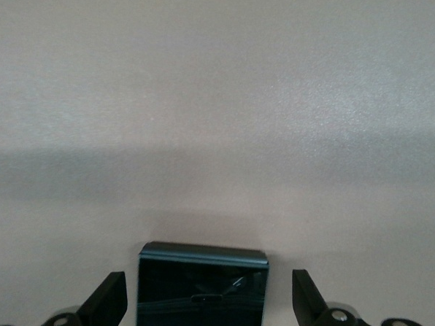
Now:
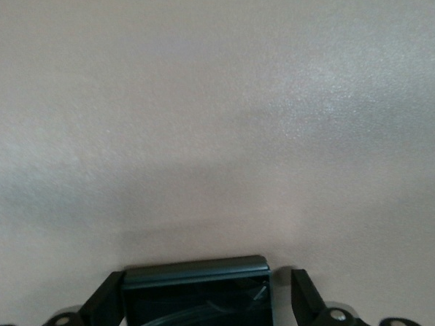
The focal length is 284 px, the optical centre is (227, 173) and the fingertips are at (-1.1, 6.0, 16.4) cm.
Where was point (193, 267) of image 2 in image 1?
[203, 250]
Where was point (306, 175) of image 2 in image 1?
[314, 190]
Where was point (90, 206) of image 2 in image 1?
[121, 180]
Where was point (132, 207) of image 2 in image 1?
[159, 188]
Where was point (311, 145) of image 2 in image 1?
[323, 165]
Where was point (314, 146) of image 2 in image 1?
[326, 167]
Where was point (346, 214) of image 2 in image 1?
[341, 230]
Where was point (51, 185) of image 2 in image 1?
[92, 156]
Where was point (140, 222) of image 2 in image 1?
[163, 203]
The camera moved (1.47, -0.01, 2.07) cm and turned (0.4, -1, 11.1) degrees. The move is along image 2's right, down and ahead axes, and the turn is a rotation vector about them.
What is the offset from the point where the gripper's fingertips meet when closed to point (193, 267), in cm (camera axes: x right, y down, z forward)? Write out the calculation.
In image 1: (203, 250)
Lens distortion: small
Corrected for the turn = (203, 250) rotated by (-0.4, 1, -11.1) degrees = (223, 255)
Parallax in x = 223 − 193 = 30 px
Pixels from centre = 223 − 227 = -4 px
Depth = (focal length × move right − pixels from centre × move ahead) ÷ parallax = (284 × 1.47 − (-4) × 2.07) ÷ 30 = (417.48 − (-8.28)) ÷ 30 = 425.76 ÷ 30 = 14.2 cm
Right of the camera = (x − centre x) × depth ÷ focal length = (193 − 227) × 14.2 ÷ 284 = -1.7 cm
Down from the camera = (y − centre y) × depth ÷ focal length = (267 − 173) × 14.2 ÷ 284 = 4.7 cm
Offset = (right, down, depth) − fingertips = (-1.7, 4.7, 14.2) − (-1.1, 6.0, 16.4) = (-0.6, -1.3, -2.2) cm
Would the fingertips close on that exact spot? maybe
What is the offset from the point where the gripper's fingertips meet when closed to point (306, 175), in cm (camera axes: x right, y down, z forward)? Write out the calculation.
In image 1: (314, 190)
Lens distortion: small
Corrected for the turn = (314, 190) rotated by (-0.4, 1, -11.1) degrees = (321, 174)
Parallax in x = 321 − 306 = 15 px
Pixels from centre = 321 − 227 = 94 px
Depth = (focal length × move right − pixels from centre × move ahead) ÷ parallax = (284 × 1.47 − 94 × 2.07) ÷ 15 = (417.48 − 194.58) ÷ 15 = 222.9 ÷ 15 = 14.9 cm
Right of the camera = (x − centre x) × depth ÷ focal length = (306 − 227) × 14.9 ÷ 284 = 4.1 cm
Down from the camera = (y − centre y) × depth ÷ focal length = (175 − 173) × 14.9 ÷ 284 = 0.1 cm
Offset = (right, down, depth) − fingertips = (4.1, 0.1, 14.9) − (-1.1, 6.0, 16.4) = (5.2, -5.9, -1.5) cm
Would the fingertips close on that exact spot? no
